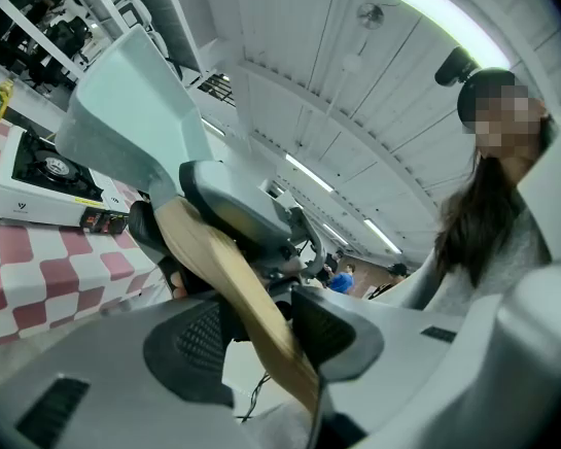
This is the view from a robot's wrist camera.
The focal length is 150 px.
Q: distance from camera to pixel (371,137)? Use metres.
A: Looking through the camera, pixel (371,137) is about 1.876 m away.
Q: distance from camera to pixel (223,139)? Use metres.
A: Looking through the camera, pixel (223,139) is about 4.583 m away.
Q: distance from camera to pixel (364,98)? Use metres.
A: Looking through the camera, pixel (364,98) is about 1.422 m away.
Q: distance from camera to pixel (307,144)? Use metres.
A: Looking through the camera, pixel (307,144) is about 3.049 m away.
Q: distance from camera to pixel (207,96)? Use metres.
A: Looking through the camera, pixel (207,96) is about 3.838 m away.
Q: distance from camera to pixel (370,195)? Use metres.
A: Looking through the camera, pixel (370,195) is about 3.086 m away.
